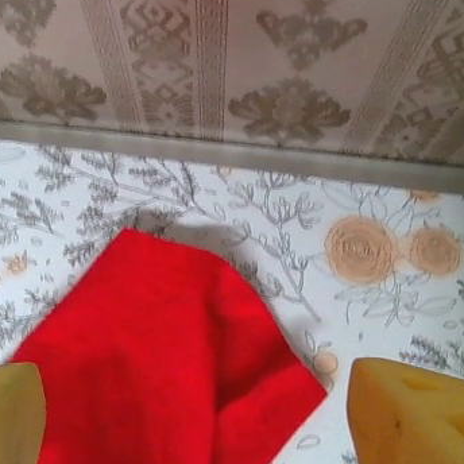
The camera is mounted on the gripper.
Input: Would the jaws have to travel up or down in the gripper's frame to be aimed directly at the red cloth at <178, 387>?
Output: Down.
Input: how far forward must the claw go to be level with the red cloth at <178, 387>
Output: 125 mm.
